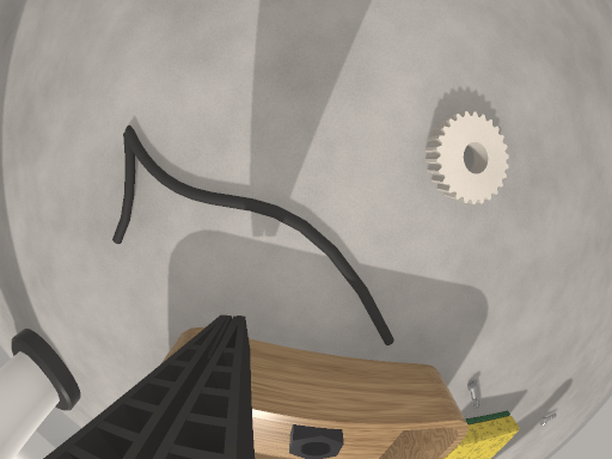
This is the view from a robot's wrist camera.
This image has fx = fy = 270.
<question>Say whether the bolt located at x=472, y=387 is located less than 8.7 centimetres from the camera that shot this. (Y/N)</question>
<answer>N</answer>
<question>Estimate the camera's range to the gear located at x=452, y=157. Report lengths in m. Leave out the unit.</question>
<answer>0.096</answer>
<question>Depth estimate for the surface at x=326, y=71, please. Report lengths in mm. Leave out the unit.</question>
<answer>99</answer>
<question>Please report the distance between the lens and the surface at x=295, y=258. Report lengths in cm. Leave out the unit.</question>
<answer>11.9</answer>
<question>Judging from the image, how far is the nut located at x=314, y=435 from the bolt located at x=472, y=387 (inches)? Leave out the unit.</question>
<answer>4.3</answer>
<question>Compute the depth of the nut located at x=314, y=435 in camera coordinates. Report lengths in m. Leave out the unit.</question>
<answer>0.127</answer>
